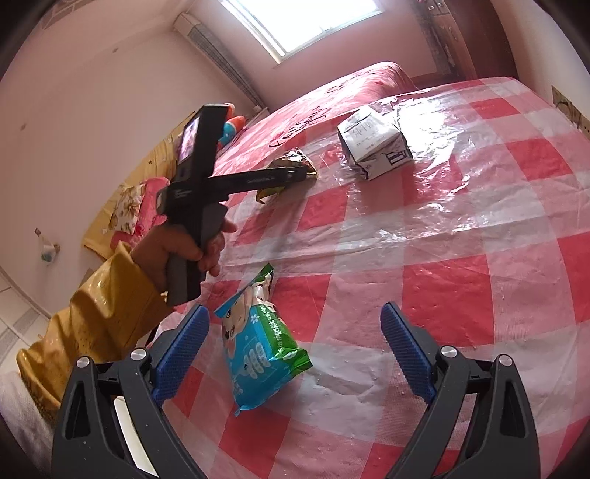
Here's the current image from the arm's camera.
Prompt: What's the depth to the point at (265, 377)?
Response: ~11.7cm.

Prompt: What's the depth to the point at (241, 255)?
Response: ~27.9cm.

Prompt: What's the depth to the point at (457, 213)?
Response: ~13.2cm.

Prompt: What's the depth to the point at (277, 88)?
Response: ~241.6cm.

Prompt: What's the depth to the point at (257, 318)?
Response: ~14.2cm.

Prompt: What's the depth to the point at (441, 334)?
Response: ~9.7cm.

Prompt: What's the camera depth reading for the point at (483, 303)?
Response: ~8.9cm.

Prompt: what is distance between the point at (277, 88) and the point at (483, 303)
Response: ~310.9cm.

